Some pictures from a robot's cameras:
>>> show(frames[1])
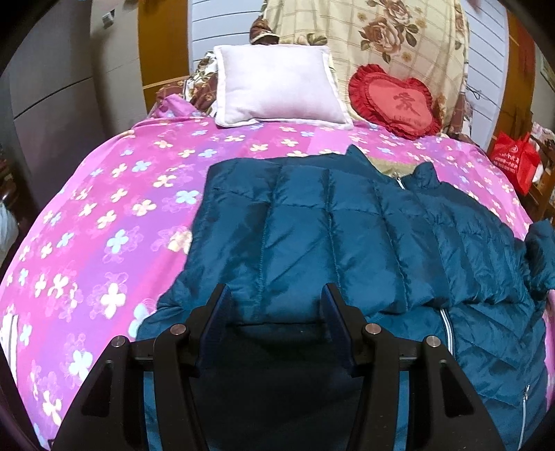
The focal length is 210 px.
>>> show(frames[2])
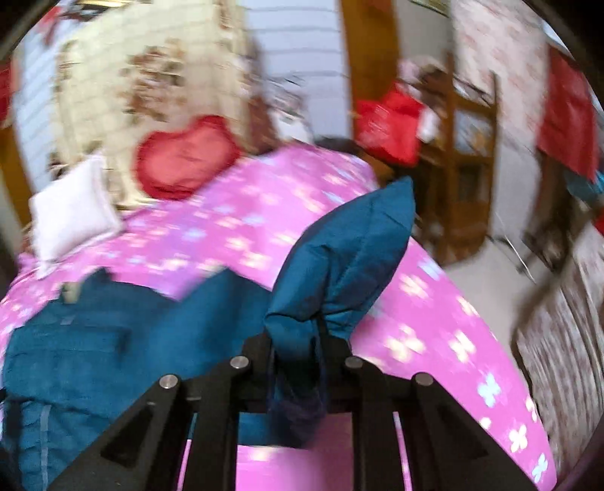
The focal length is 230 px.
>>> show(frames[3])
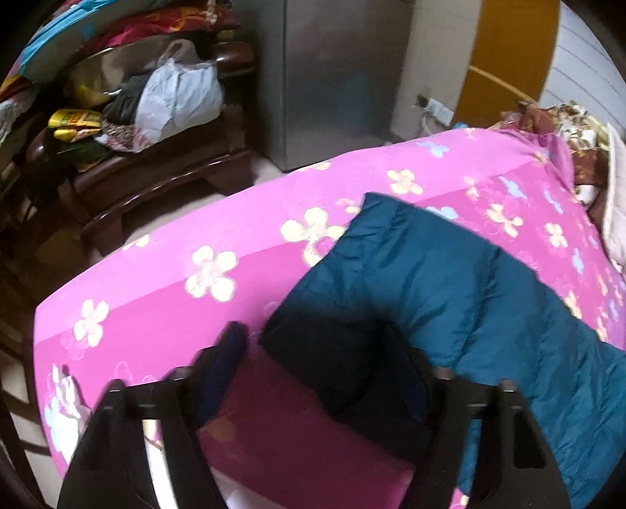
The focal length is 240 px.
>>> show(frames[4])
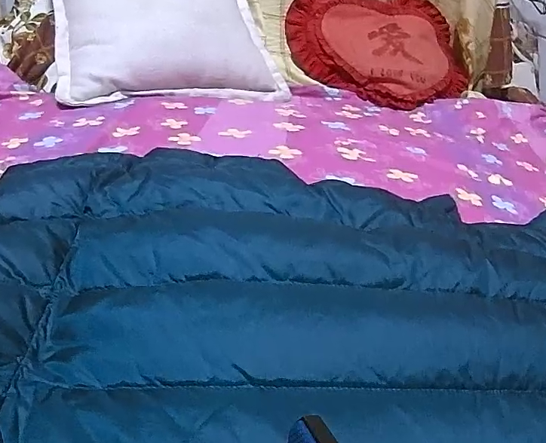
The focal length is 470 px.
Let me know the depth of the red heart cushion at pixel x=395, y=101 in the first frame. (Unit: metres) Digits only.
0.655
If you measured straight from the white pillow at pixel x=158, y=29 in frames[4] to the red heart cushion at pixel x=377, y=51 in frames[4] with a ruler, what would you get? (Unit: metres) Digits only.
0.505
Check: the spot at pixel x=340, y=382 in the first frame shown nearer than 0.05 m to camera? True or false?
false
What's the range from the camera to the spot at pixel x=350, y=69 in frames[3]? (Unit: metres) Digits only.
0.614
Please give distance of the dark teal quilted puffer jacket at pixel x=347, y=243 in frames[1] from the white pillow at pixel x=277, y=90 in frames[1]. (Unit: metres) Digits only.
0.544
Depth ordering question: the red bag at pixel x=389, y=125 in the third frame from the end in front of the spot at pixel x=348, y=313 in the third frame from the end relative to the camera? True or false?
false
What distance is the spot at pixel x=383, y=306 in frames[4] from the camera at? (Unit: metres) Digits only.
0.187
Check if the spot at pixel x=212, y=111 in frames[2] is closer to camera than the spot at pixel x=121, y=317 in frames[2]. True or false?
false
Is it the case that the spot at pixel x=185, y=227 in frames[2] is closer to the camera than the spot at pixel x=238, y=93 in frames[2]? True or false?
true
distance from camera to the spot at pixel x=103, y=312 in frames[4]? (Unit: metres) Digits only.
0.187
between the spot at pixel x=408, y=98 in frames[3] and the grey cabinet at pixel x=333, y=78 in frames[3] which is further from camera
spot at pixel x=408, y=98 in frames[3]
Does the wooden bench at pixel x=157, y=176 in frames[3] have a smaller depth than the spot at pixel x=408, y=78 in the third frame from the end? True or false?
true
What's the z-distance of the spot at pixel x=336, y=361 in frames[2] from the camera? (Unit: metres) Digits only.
0.079
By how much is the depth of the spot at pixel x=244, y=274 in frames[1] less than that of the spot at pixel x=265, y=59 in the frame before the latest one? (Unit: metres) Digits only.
0.365
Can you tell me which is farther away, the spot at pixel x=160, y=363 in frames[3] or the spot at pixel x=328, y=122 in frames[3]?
spot at pixel x=328, y=122 in frames[3]
